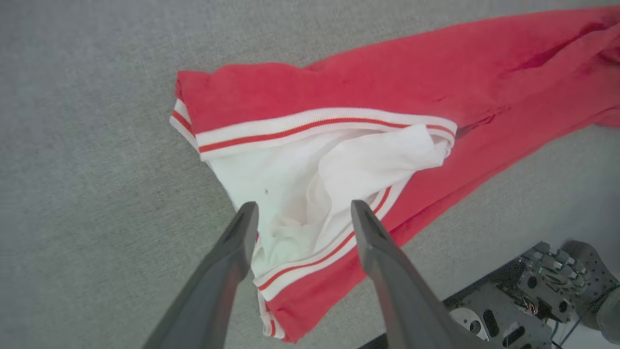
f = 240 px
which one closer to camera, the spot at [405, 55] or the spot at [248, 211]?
the spot at [248, 211]
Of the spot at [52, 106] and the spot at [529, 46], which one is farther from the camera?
the spot at [529, 46]
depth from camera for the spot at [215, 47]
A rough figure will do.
18 cm
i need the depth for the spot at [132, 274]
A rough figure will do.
17 cm
